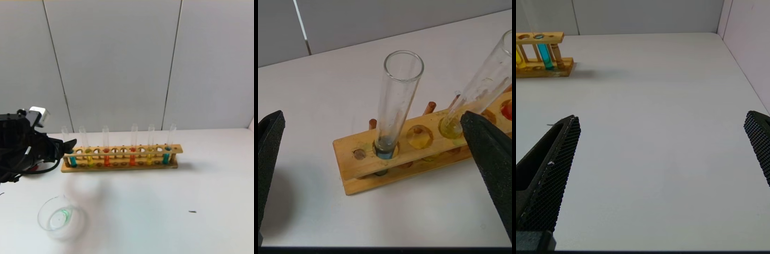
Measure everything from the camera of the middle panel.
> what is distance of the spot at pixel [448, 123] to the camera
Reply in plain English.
Along the camera's viewing axis, the spot at pixel [448, 123] is 0.199 metres out.
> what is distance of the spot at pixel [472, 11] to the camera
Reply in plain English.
Along the camera's viewing axis, the spot at pixel [472, 11] is 0.394 metres out.
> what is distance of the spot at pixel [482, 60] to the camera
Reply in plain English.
Along the camera's viewing axis, the spot at pixel [482, 60] is 0.368 metres out.
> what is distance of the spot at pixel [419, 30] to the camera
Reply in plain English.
Along the camera's viewing axis, the spot at pixel [419, 30] is 0.387 metres out.
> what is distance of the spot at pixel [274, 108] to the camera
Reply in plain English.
Along the camera's viewing axis, the spot at pixel [274, 108] is 0.301 metres out.
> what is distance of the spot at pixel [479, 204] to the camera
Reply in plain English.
Along the camera's viewing axis, the spot at pixel [479, 204] is 0.272 metres out.
